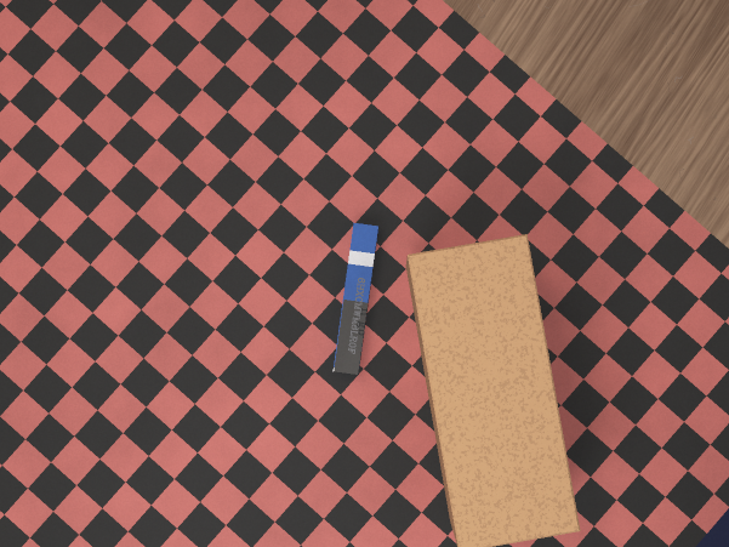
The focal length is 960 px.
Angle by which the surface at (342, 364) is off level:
0 degrees
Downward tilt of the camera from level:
86 degrees
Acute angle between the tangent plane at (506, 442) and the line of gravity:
90 degrees
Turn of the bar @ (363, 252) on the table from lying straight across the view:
82 degrees
